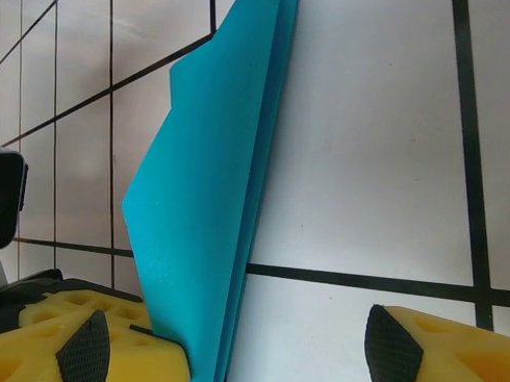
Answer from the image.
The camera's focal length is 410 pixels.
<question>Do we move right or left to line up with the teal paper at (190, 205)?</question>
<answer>left</answer>
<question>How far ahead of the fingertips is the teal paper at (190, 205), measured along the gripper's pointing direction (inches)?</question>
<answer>2.3</answer>
